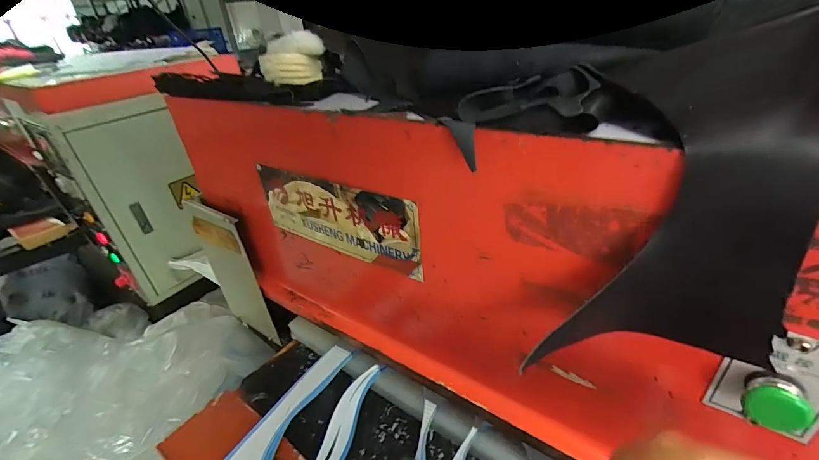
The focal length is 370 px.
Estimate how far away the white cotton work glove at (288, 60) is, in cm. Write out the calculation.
Opposite edges: (258, 57), (320, 57)
Real size ≈ 8.3 cm
Size in pixels = 320 - 258 = 62 px
Distance = focal length * real size / size in pixels = 370 * 8.3 / 62 = 49.5 cm
